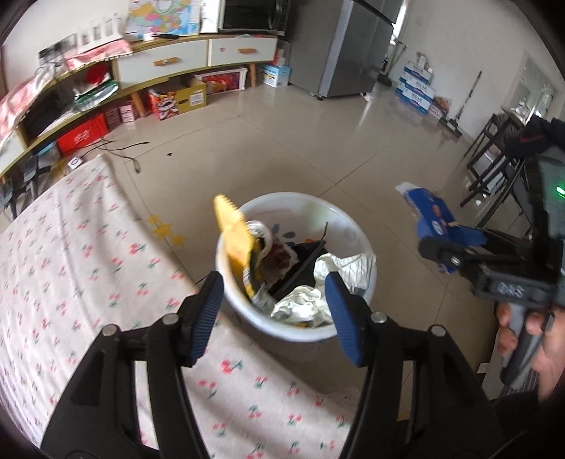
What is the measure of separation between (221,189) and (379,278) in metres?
0.564

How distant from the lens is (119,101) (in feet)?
2.501

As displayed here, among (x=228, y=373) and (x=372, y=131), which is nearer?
(x=228, y=373)

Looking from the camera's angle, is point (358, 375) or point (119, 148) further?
point (119, 148)

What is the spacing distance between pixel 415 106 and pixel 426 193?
2.852 m

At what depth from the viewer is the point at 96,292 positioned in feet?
0.510

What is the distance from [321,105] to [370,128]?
35.4 cm

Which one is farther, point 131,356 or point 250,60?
point 250,60

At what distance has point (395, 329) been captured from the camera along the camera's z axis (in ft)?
0.211

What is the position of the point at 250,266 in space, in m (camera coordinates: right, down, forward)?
(-0.019, 0.038, 0.180)

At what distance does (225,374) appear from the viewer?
5.74 inches

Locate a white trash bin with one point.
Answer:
(339, 215)

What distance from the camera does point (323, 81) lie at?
1.187 meters

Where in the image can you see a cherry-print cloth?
[71, 268]

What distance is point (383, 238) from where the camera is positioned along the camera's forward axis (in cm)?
67.3

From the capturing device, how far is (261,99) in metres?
1.155

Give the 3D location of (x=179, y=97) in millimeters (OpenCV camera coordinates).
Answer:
(-461, -614, 869)

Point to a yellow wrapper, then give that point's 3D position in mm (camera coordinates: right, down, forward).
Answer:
[235, 237], at (-33, 13, 185)

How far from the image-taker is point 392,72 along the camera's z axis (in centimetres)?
233.6

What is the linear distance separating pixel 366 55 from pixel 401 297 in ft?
5.347
